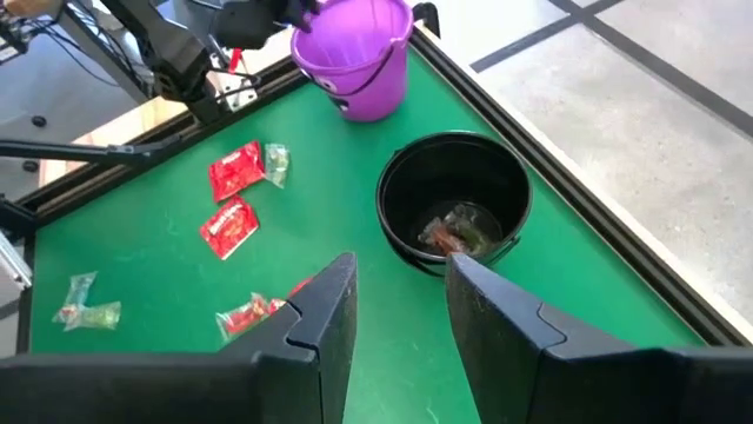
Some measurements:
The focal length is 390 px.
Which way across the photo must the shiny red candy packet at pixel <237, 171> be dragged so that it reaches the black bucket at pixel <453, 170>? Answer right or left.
Right

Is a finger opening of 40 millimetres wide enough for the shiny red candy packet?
Nope

